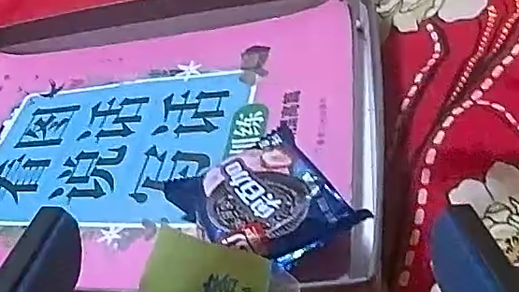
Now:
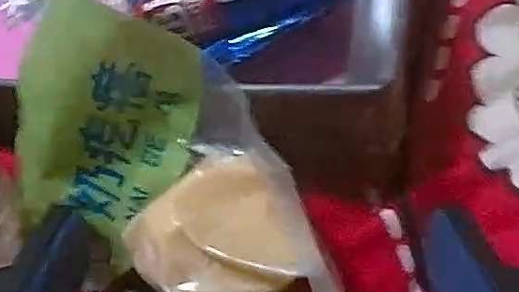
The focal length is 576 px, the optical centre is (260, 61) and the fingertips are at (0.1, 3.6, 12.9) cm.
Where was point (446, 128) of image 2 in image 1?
out of view
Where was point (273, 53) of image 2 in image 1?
[304, 266]
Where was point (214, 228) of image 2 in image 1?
out of view
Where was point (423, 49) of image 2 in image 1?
[396, 254]
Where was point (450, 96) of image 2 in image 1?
[416, 280]
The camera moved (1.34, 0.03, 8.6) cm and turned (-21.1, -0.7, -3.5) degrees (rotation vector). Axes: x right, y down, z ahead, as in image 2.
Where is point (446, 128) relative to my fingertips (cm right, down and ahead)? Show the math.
Match in image 1: out of view, so can't triangulate
Estimated depth: about 13.6 cm
Right of the camera: about 4.6 cm
Down from the camera: about 1.7 cm
Offset = (right, down, depth) - fingertips = (4.6, 1.7, 13.6) - (0.1, 3.6, 12.9) = (4.5, -1.9, 0.7) cm
Between the fingers? maybe
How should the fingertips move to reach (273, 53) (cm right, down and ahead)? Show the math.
Match in image 1: (304, 266)
Lens distortion: small
Without the rotation = (304, 266) rotated by (21.1, 0.7, 3.5) degrees = (303, 48)
Parallax in x = 303 - 273 = 30 px
Pixels from centre = 303 - 260 = 43 px
Depth = (focal length * move right - pixels from centre * move ahead) / parallax = (576 * 1.34 - 43 * 8.6) / 30 = (771.84 - 369.8) / 30 = 402.04 / 30 = 13.4 cm
Right of the camera = (x - centre x) * depth / focal length = (273 - 260) * 13.4 / 576 = 0.3 cm
Down from the camera = (y - centre y) * depth / focal length = (53 - 61) * 13.4 / 576 = -0.2 cm
Offset = (right, down, depth) - fingertips = (0.3, -0.2, 13.4) - (0.1, 3.6, 12.9) = (0.2, -3.8, 0.5) cm
Between the fingers? no
